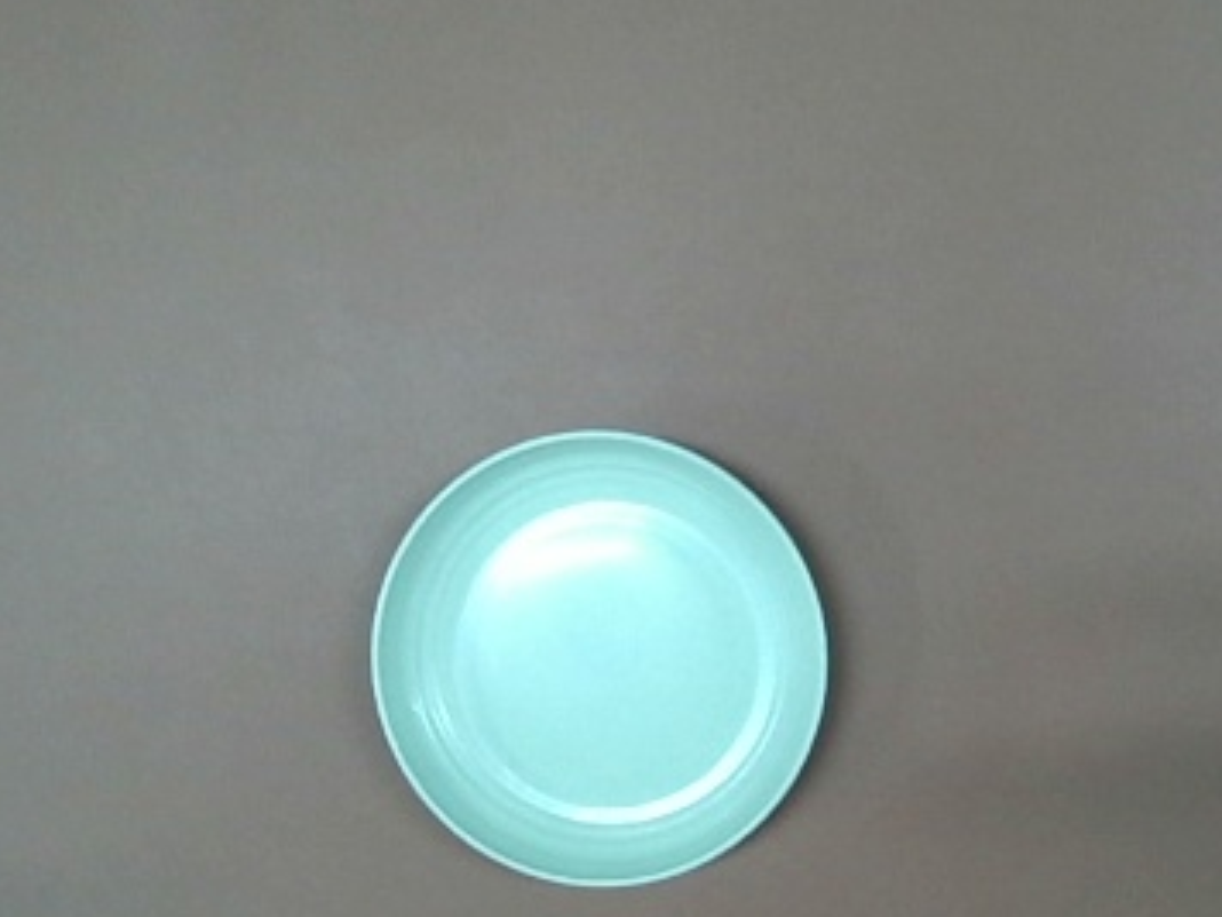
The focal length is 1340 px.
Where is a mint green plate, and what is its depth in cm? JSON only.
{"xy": [598, 619], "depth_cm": 59.7}
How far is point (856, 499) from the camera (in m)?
0.59
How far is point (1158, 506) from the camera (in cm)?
58.8
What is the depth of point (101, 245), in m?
0.60
